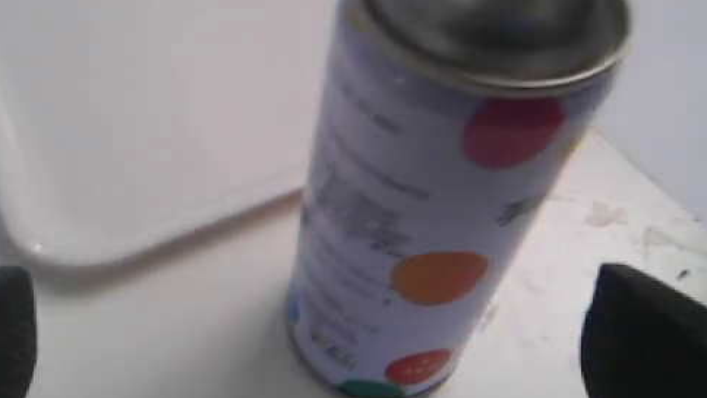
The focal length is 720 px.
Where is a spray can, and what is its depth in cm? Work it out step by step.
Position in the image: (457, 125)
Edges: (324, 88), (583, 133)
Size in pixels = √((583 - 324)² + (133 - 88)²) = 263 px
True size ≈ 5.4 cm
Distance from the camera = focal length · true size / size in pixels = 720 · 5.4 / 263 = 14.8 cm
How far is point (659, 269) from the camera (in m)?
0.27
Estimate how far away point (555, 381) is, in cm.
23.4
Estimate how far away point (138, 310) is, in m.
0.24
